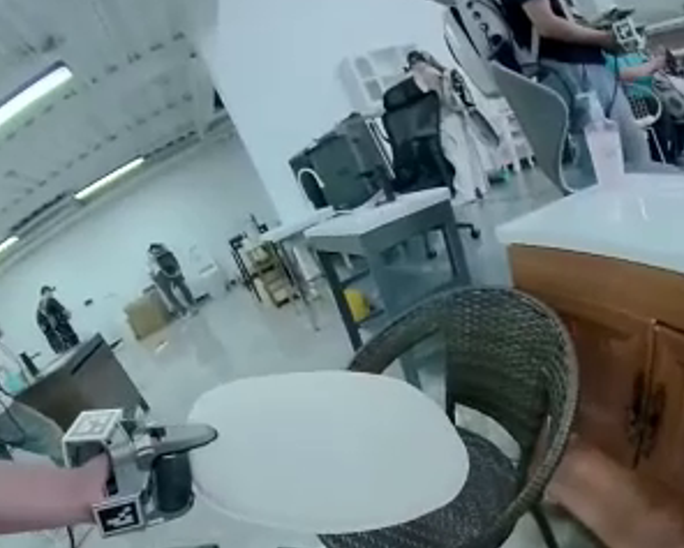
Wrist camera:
Question: Find a chair and give the pixel.
Answer: (500, 378)

